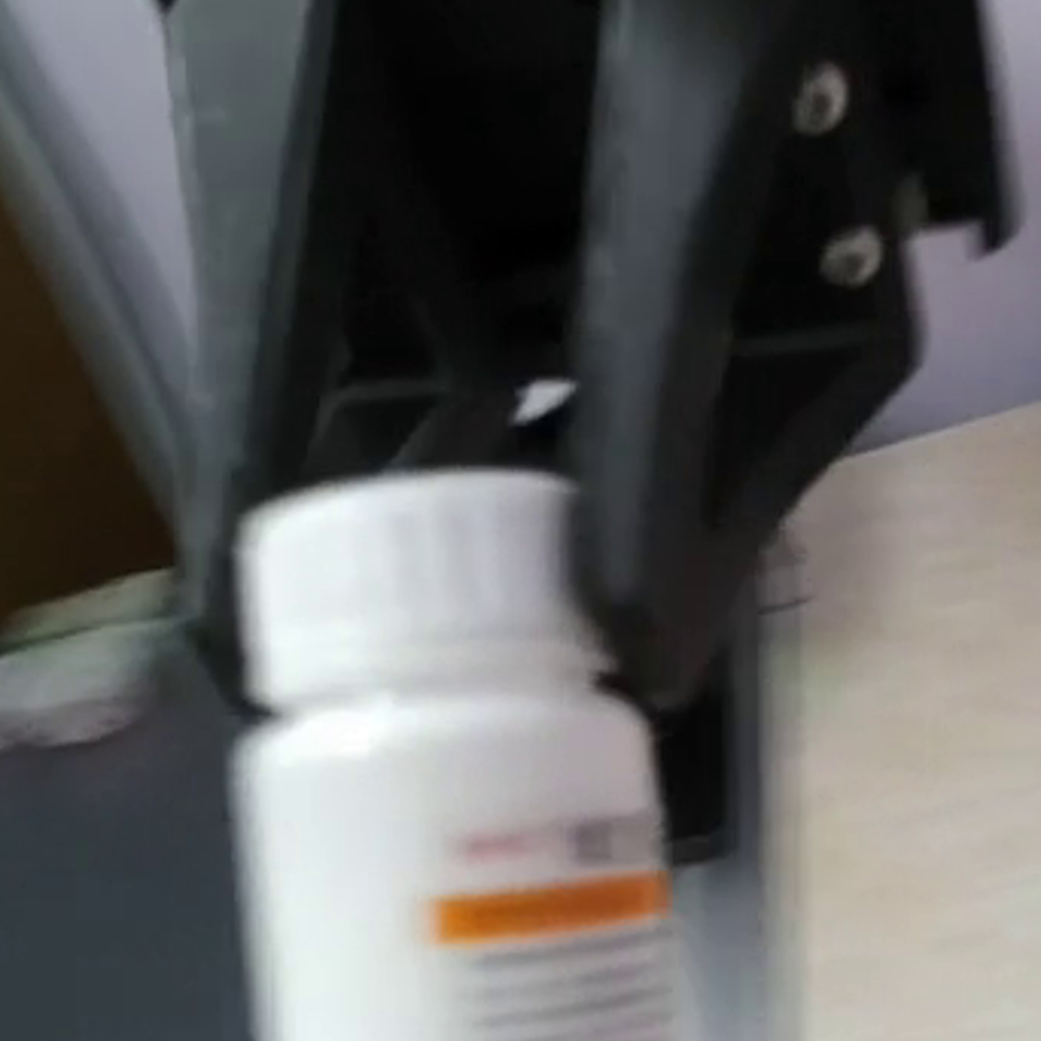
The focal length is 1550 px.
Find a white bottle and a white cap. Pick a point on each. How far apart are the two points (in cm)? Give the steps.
White bottle: pixel (448, 805), depth: about 10.8 cm
White cap: pixel (388, 579), depth: about 11.4 cm
Difference across the image: about 1.6 cm
Depth difference = 11.4 - 10.8 = 0.6 cm
Total distance = sqrt(difference across the image^2 + depth difference^2) = sqrt(1.6^2 + 0.6^2) = 1.7 cm
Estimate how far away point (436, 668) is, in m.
0.112
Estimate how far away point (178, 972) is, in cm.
56.2
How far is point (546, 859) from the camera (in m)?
0.108
